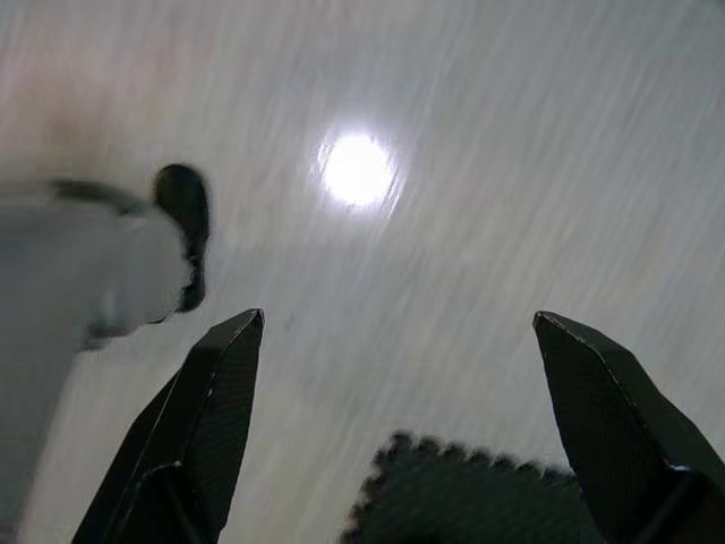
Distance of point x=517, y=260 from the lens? About 67.8 cm
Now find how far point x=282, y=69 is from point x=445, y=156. About 24.0 cm
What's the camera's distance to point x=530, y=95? About 62.6 cm
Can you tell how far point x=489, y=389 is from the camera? About 71.1 cm
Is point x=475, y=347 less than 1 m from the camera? Yes
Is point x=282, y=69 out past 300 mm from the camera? Yes
